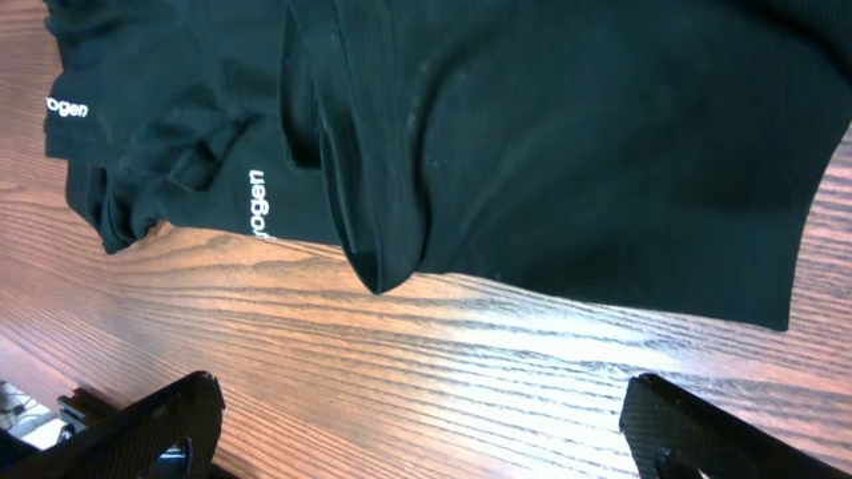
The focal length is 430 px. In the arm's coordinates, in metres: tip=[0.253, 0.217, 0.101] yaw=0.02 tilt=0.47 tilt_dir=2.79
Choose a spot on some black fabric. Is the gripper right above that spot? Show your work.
Black fabric: pixel (566, 148)
Going straight down, the gripper lands at: (529, 259)
Gap right in the image ≈ 0.011 m
Gap up in the image ≈ 0.048 m
Image right, in the arm's axes = (cos(yaw), sin(yaw)) = (cos(0.02), sin(0.02)) = (1.000, 0.020)
Image up, in the arm's axes = (-sin(yaw), cos(yaw)) = (-0.020, 1.000)
Move = gap right × image right + gap up × image up = 0.011 × (1.000, 0.020) + 0.048 × (-0.020, 1.000) = (0.010, 0.048) m
New position = tip + move = (0.253, 0.217) + (0.010, 0.048) = (0.263, 0.265) m
Length of the move = √(0.010² + 0.048²) = 0.049 m
Lined up (within 0.02 m)? 0.049 ≥ 0.02, so no
